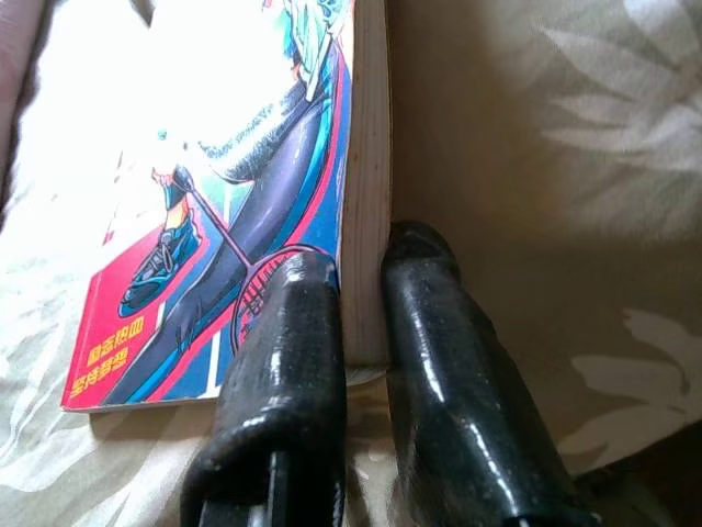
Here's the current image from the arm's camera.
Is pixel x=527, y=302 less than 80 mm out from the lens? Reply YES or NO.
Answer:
NO
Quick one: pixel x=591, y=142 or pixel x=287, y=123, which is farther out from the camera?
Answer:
pixel x=287, y=123
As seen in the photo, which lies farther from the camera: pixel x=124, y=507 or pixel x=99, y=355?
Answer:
pixel x=99, y=355
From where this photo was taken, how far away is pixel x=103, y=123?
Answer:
270 mm
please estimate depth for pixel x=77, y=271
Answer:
212 mm
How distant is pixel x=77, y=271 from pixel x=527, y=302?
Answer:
206 mm
